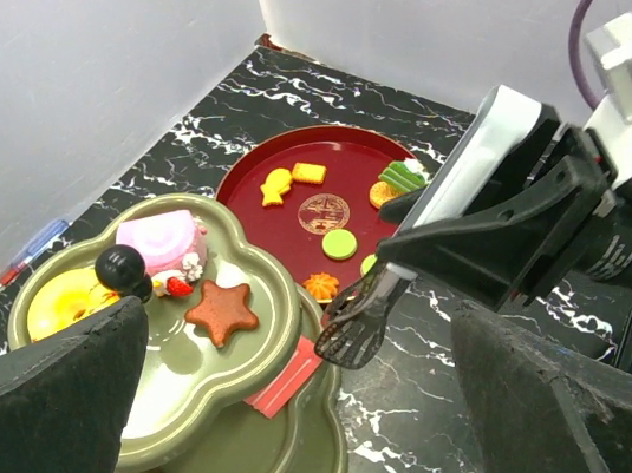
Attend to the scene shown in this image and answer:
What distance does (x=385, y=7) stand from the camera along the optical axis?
2.585 ft

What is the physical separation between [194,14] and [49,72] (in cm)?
26.5

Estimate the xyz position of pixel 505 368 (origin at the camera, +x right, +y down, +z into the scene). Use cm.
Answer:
(4.1, 2.8, 11.0)

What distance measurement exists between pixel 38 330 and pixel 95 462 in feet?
0.838

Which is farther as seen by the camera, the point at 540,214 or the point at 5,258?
the point at 5,258

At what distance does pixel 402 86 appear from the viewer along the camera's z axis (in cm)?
89.1

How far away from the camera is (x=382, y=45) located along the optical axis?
0.848m

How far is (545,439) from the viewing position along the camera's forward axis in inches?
3.60

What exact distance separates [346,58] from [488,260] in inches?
27.97

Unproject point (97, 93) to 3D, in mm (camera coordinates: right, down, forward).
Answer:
(-310, -203, 719)

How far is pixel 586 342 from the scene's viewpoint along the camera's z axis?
57.5 cm

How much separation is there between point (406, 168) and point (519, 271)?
40.9 centimetres

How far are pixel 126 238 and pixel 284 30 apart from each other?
720 millimetres

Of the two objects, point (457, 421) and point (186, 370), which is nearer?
point (186, 370)

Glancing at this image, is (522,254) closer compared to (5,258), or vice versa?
(522,254)

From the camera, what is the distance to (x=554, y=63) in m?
0.704

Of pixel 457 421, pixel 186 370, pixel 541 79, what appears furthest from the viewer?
pixel 541 79

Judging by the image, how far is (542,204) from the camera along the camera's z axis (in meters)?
0.254

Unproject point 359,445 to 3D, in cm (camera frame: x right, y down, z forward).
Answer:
(4.6, 21.8, 52.9)

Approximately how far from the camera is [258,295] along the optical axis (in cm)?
36.1

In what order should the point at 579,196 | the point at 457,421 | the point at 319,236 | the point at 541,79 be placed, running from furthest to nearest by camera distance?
1. the point at 541,79
2. the point at 319,236
3. the point at 457,421
4. the point at 579,196

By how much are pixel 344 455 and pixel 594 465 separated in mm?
479

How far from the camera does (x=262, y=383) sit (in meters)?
0.327
